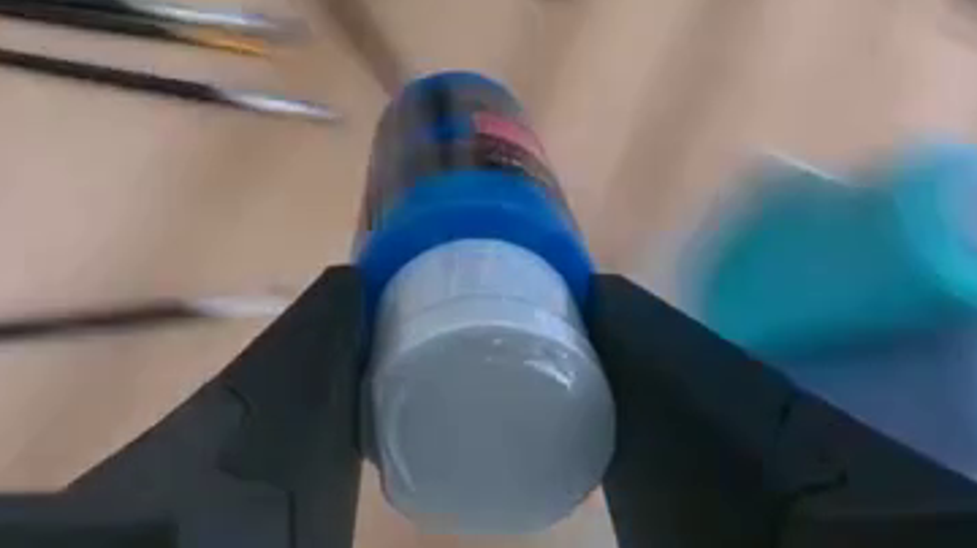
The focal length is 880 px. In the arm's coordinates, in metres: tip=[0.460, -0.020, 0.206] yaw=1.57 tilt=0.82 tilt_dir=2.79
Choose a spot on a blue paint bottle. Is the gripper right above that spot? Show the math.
Blue paint bottle: pixel (470, 212)
Spot straight below the gripper: (492, 351)
Gap right in the image ≈ -0.008 m
Gap up in the image ≈ 0.013 m
Image right, in the arm's axes = (cos(yaw), sin(yaw)) = (cos(1.57), sin(1.57)) = (0.001, 1.000)
Image up, in the arm's axes = (-sin(yaw), cos(yaw)) = (-1.000, 0.001)
Move = gap right × image right + gap up × image up = -0.008 × (0.001, 1.000) + 0.013 × (-1.000, 0.001) = (-0.013, -0.008) m
New position = tip + move = (0.460, -0.020) + (-0.013, -0.008) = (0.447, -0.028) m
Distance to move = √((-0.013)² + (-0.008)²) = 0.015 m
Lined up (within 0.02 m)? 0.015 < 0.02, so yes
